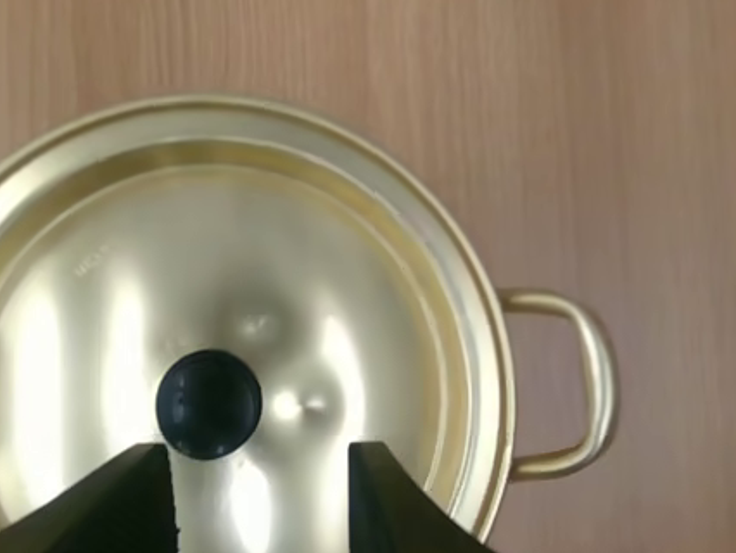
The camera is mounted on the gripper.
Of the spot at (175, 158) and the knob at (211, 403), the one sitting further away is the spot at (175, 158).
The actual distance between the lid at (337, 265) and the pot at (602, 387) is close to 80 mm.
The spot at (648, 85) is farther from the camera than the lid at (337, 265) by 112 mm.
Seen from the camera, the spot at (313, 310) lies at a depth of 192 mm.
The camera is separated from the pot at (602, 387) by 182 mm.
